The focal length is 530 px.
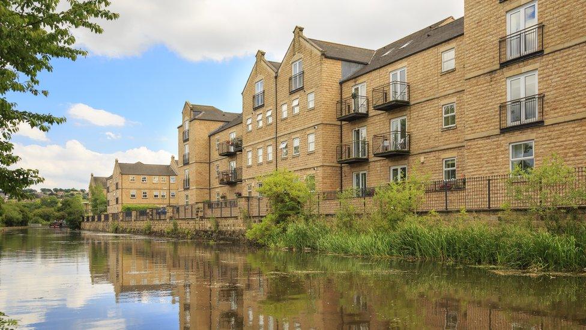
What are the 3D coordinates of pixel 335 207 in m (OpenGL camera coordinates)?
(2.15, -2.14, -27.11)

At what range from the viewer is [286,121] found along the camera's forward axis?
36.8m

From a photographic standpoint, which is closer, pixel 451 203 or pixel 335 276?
pixel 335 276

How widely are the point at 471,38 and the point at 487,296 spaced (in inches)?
591

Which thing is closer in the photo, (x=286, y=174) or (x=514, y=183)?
(x=514, y=183)

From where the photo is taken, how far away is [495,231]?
16844 millimetres

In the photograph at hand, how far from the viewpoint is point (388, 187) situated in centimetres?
2270

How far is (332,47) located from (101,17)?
1059 inches

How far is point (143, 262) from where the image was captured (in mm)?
20766

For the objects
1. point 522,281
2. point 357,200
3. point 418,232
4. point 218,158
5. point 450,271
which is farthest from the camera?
point 218,158

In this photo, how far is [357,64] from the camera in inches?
1351

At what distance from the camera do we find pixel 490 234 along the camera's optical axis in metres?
16.9

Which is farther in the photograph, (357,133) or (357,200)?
(357,133)

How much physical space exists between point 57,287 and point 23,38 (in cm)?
738

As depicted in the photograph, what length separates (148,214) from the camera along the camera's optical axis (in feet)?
176

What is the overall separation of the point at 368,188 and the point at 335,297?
16.2 metres

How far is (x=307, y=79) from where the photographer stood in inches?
1351

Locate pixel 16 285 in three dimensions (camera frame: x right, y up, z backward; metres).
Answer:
(-7.20, -3.14, -13.90)

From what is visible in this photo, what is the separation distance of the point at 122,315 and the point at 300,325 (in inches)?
133

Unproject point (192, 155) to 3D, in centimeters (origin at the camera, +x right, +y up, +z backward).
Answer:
(-1013, 91, -5372)

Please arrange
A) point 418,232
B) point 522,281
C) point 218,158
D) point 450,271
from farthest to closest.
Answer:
1. point 218,158
2. point 418,232
3. point 450,271
4. point 522,281

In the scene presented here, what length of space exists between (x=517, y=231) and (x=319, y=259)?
23.3ft

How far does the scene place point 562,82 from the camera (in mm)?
19516
